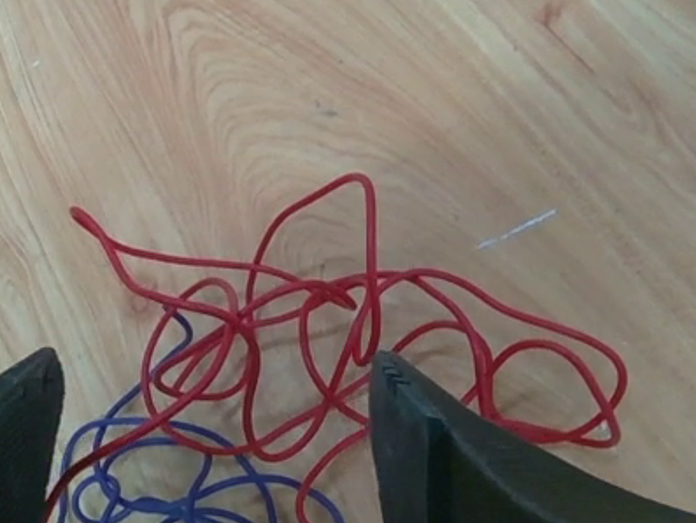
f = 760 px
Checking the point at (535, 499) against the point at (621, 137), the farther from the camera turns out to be the point at (621, 137).
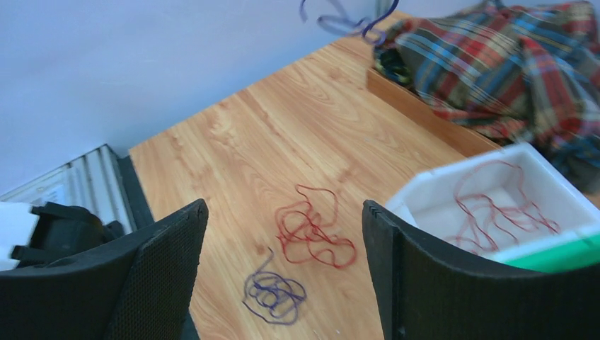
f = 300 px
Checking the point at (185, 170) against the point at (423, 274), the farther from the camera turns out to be the point at (185, 170).
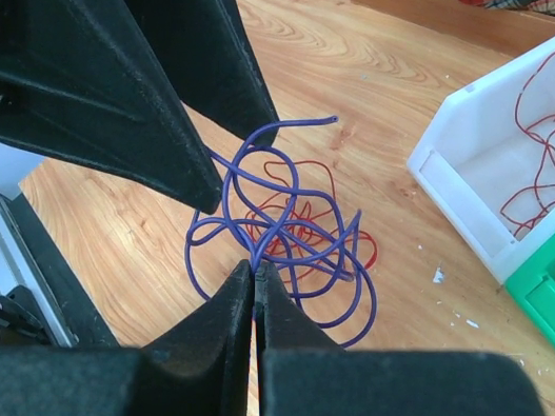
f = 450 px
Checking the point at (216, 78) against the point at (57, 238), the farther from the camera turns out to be the point at (57, 238).
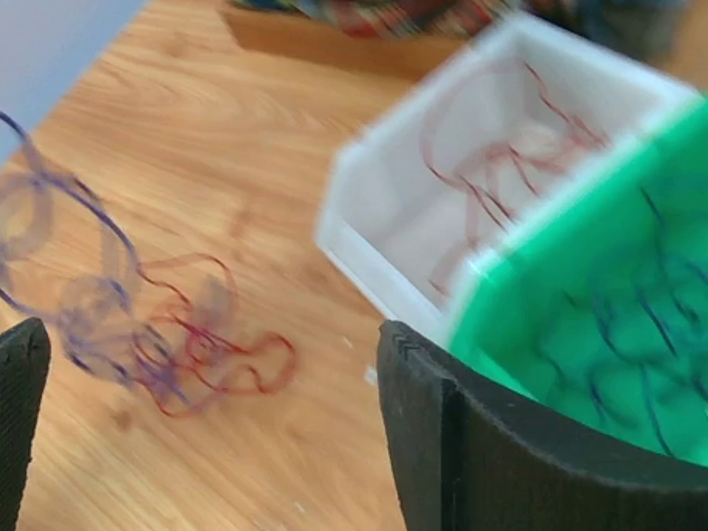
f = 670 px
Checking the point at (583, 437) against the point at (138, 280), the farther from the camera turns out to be the point at (138, 280).
